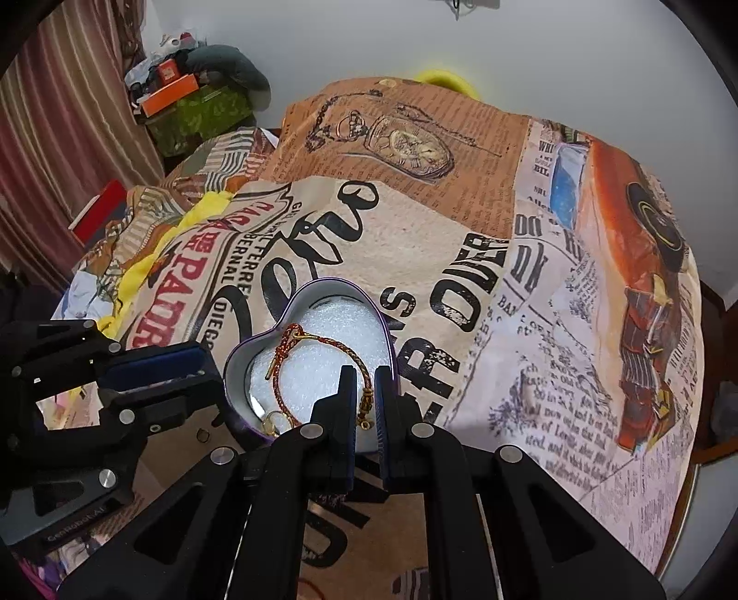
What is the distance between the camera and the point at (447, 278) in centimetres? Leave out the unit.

19.1

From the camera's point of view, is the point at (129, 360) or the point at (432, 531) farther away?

point at (129, 360)

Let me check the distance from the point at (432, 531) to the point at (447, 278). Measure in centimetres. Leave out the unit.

16.6

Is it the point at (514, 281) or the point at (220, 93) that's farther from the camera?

point at (220, 93)

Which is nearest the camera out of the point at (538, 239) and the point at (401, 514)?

point at (401, 514)

